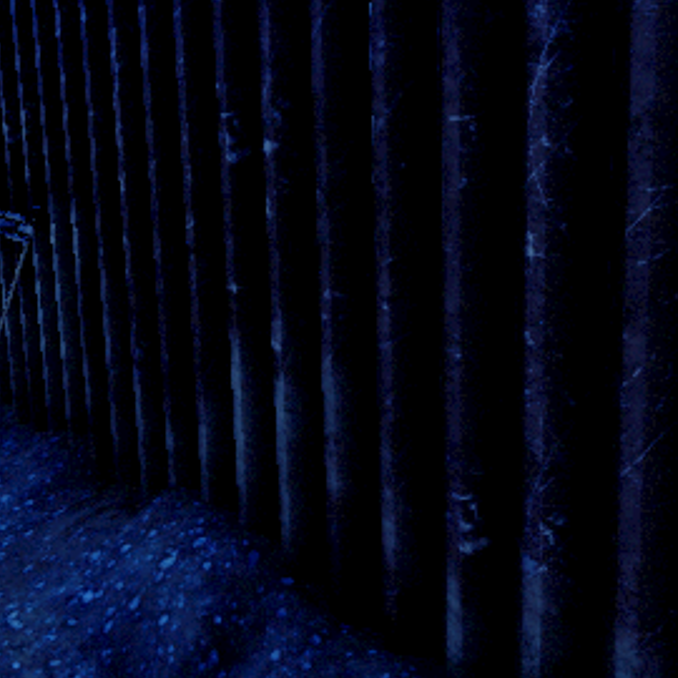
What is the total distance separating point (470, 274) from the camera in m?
4.05

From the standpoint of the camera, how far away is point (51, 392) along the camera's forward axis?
8.62 metres

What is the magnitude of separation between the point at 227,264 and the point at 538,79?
282 centimetres

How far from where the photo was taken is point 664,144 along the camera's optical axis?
313cm

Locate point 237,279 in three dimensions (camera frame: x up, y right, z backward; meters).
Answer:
(0.46, -0.70, -5.59)

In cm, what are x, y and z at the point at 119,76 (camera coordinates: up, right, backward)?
(214, -176, -620)

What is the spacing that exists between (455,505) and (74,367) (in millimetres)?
4930

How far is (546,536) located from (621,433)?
29.9 inches

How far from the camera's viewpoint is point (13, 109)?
805cm

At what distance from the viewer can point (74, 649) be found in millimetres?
5788

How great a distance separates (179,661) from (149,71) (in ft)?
13.3

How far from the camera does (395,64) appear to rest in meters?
4.07

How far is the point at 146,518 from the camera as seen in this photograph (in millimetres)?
6551

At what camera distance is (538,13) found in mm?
3343

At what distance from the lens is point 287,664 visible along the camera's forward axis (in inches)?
208

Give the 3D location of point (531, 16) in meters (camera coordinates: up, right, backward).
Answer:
(1.45, 0.86, -3.37)
